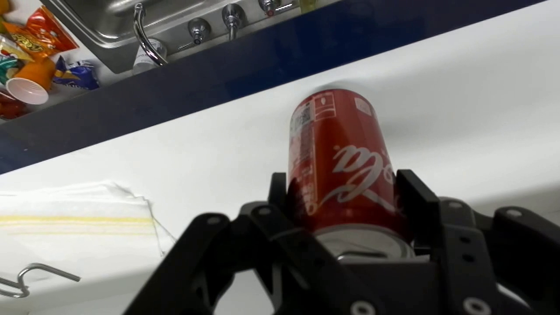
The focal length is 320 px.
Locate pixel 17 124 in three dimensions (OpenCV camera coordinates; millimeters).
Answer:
(-249, -31, 301)

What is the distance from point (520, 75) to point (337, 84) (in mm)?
121

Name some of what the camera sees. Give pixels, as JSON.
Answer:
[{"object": "Coca Cola can", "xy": [341, 144]}]

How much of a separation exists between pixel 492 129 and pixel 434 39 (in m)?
0.110

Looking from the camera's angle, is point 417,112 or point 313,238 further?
point 417,112

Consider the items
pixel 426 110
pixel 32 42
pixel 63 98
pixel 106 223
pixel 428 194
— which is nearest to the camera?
pixel 428 194

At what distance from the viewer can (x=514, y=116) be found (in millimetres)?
241

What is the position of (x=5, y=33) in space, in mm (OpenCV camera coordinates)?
(-683, -306, 791)

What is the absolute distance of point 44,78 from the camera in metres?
0.861

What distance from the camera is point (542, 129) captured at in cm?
25.6

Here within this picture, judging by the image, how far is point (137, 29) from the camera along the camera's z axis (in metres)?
0.581

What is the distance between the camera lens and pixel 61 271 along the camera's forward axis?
0.420 meters

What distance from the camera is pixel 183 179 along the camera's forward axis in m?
0.274

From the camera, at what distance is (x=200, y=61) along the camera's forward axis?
255mm

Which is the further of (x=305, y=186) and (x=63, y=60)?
(x=63, y=60)

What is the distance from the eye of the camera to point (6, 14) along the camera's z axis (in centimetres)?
78.7

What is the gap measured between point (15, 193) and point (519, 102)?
0.409 m

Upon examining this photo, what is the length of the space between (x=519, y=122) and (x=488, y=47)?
88 millimetres
